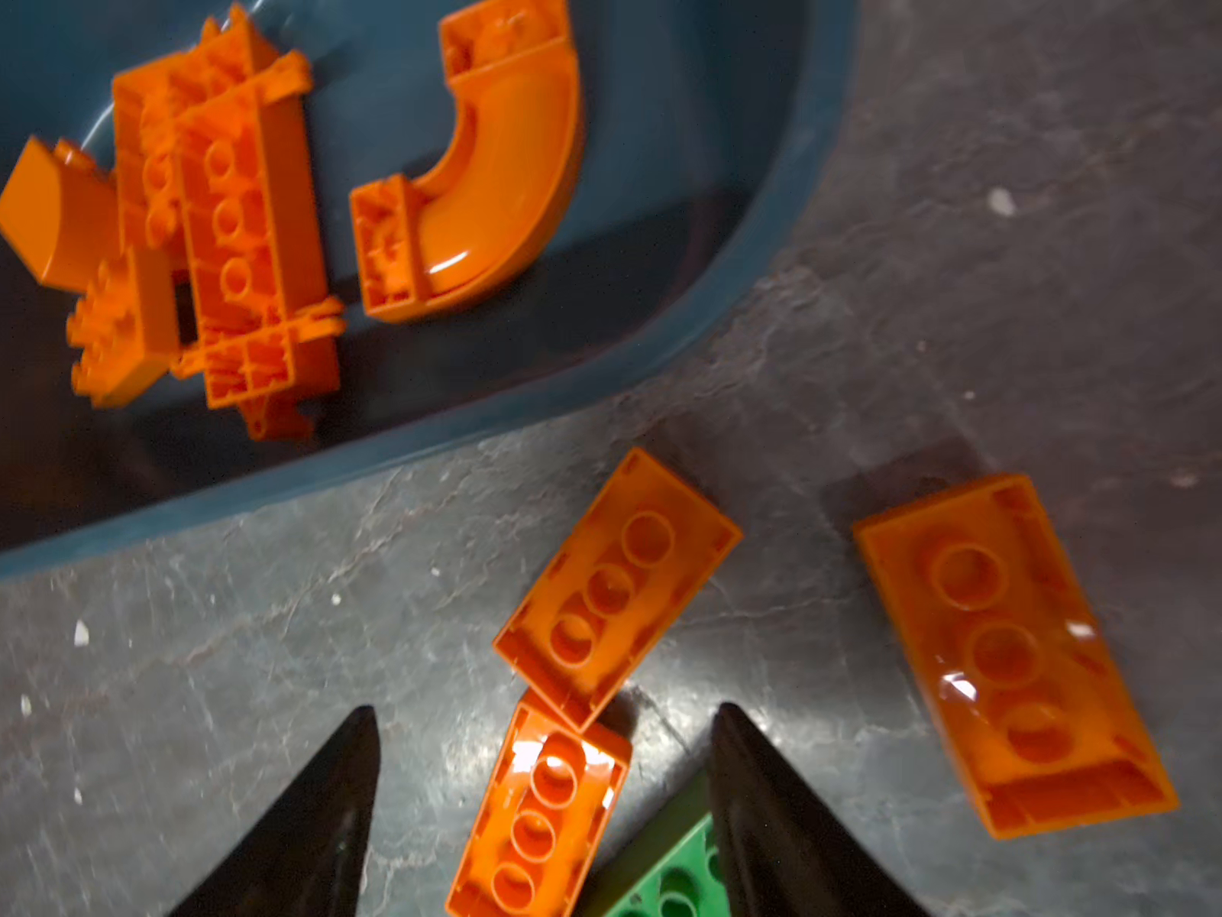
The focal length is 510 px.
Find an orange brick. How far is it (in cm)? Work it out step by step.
Pixel: (555, 788)
Edge pixels: (483, 800), (599, 843)
Size in pixels = sqrt((599 - 483)**2 + (843 - 800)**2) = 124 px
True size ~ 3.3 cm
Distance from the camera = focal length * true size / size in pixels = 510 * 3.3 / 124 = 13.6 cm
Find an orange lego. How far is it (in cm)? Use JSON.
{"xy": [1049, 743], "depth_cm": 10.4}
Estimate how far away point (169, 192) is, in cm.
16.7
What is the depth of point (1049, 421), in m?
0.11
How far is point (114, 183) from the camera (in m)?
0.17
